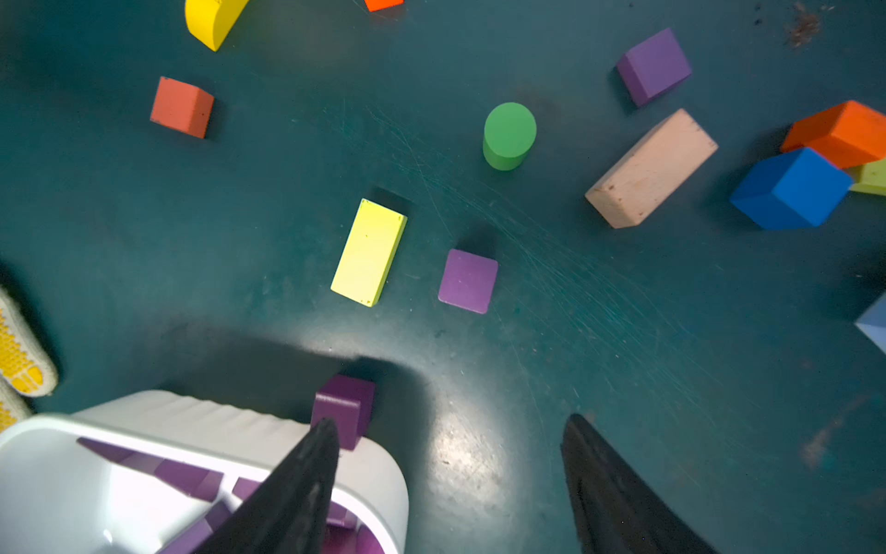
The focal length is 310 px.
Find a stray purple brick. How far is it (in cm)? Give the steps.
Location: (472, 272)
Edges: (460, 307), (475, 255)
Size in the image = sqrt((475 - 460)^2 + (307 - 255)^2) = 54 px
Physical size: about 3.0 cm
Depth = focal length * physical size / size in the image = 310 * 3.0 / 54 = 17.2 cm
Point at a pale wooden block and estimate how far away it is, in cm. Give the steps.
Location: (675, 147)
Edges: (630, 149), (671, 192)
Size in the image = sqrt((671 - 630)^2 + (192 - 149)^2) = 59 px
Physical size: about 3.2 cm
Depth = focal length * physical size / size in the image = 310 * 3.2 / 59 = 16.8 cm
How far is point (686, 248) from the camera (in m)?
0.199
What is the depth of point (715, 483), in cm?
19.8
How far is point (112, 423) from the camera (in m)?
0.176
